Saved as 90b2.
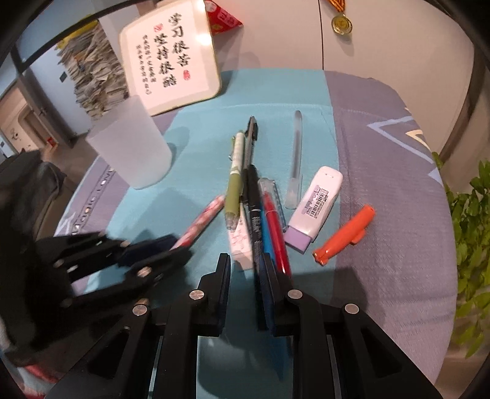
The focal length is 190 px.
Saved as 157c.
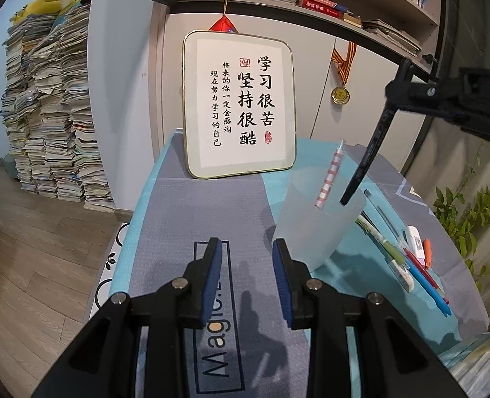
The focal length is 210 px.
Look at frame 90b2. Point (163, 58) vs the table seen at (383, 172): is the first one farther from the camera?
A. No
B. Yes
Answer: B
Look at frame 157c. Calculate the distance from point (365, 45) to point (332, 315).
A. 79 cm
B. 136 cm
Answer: A
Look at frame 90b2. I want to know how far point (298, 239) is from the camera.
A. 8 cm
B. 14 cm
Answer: B
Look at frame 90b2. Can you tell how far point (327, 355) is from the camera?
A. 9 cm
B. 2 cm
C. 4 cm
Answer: C
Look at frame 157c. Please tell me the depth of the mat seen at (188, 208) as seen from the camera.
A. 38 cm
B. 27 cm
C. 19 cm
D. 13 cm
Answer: B
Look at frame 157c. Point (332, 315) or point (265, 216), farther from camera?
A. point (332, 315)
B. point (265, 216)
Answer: B
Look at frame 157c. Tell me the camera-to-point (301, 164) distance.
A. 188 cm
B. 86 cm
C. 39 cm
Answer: C
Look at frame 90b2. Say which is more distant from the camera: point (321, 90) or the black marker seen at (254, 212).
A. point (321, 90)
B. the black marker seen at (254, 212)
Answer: A
